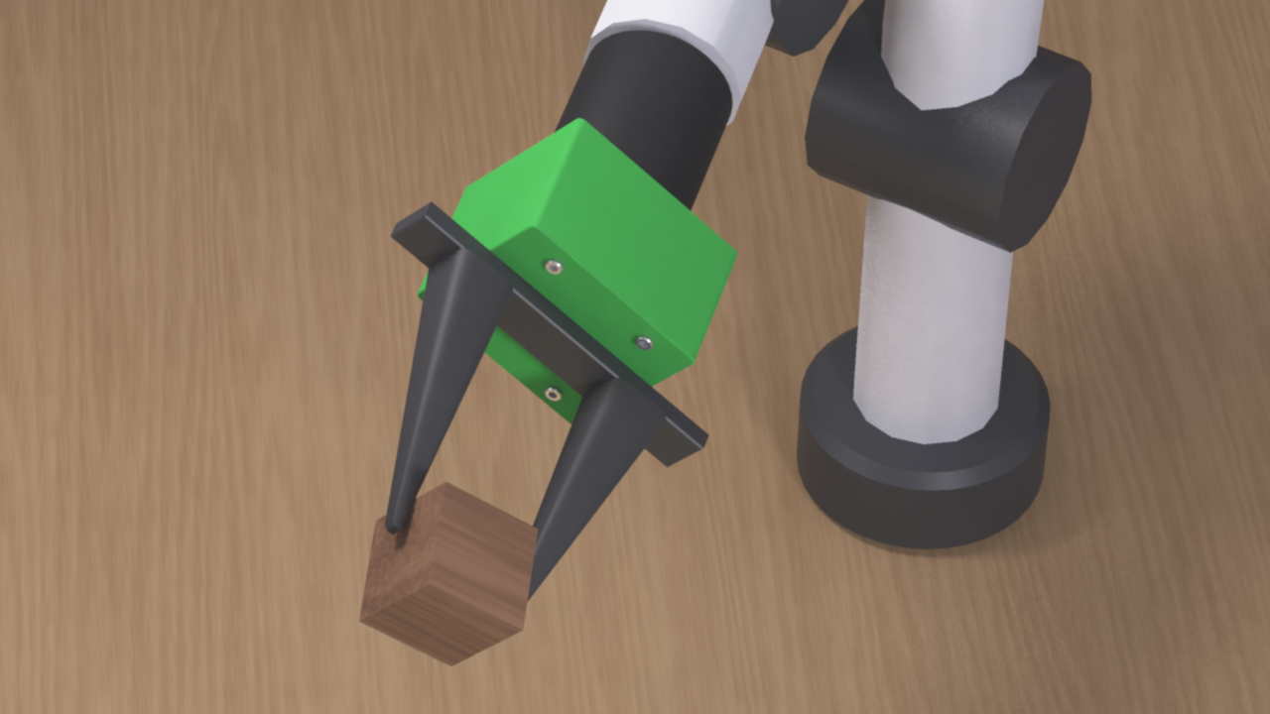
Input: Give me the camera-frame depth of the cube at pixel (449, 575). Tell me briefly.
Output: That's 1.27 metres.
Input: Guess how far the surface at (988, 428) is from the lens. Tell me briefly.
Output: About 1.58 metres.
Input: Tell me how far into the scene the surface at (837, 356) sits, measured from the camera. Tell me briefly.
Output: About 1.60 metres from the camera.
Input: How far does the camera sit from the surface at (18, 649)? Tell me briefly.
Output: Close to 1.55 metres.
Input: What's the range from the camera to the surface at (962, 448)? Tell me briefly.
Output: 1.57 metres.
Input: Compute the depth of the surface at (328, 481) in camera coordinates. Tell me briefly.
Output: Maybe 1.61 metres.
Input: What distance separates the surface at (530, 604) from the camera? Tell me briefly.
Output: 1.57 metres, roughly.
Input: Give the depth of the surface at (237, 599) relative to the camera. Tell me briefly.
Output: The camera is 1.57 metres from the surface at (237, 599).
